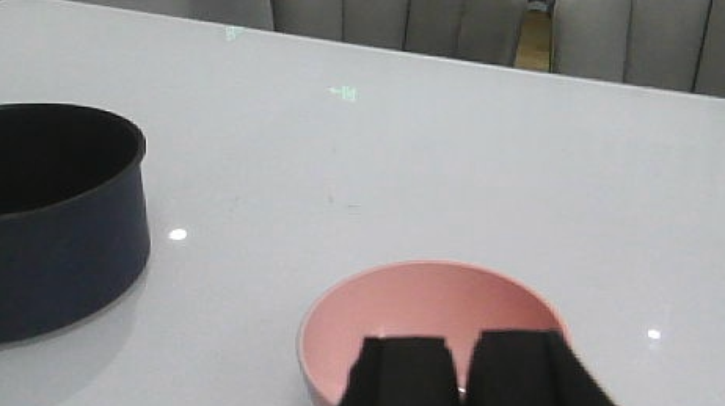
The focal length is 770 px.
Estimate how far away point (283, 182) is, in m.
0.648
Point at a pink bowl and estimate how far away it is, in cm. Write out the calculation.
Location: (443, 300)
Edges: (299, 352), (541, 299)
Apparent size = sqrt((541 - 299)^2 + (352 - 299)^2) = 248 px
Real size ≈ 13.1 cm
Distance = focal length * real size / apparent size = 770 * 13.1 / 248 = 40.7 cm
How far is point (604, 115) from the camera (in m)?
0.826
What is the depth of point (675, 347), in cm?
48.2
